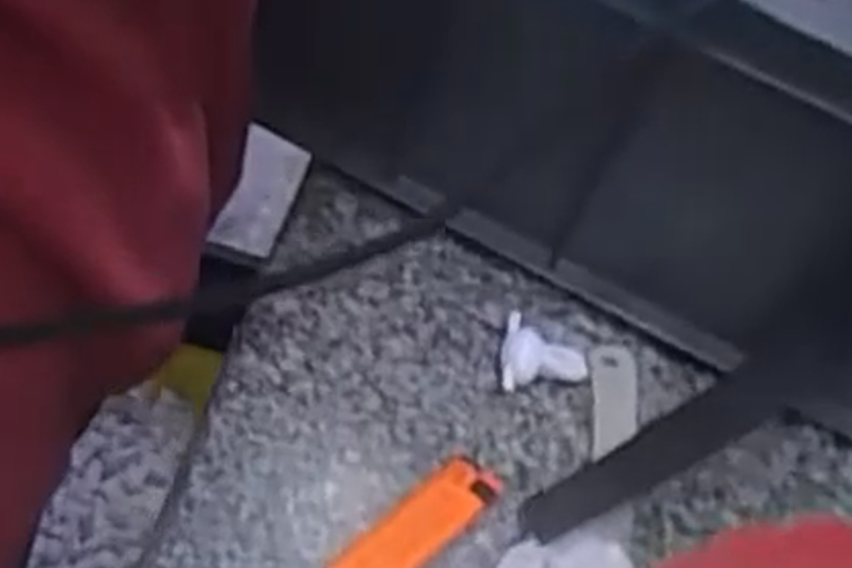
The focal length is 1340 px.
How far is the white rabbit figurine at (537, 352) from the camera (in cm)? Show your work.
Opposite edges: (498, 358), (587, 358)
Real size ≈ 3.7 cm
Size in the image = 587 - 498 = 89 px
Distance = focal length * real size / size in the image = 1340 * 3.7 / 89 = 55.7 cm
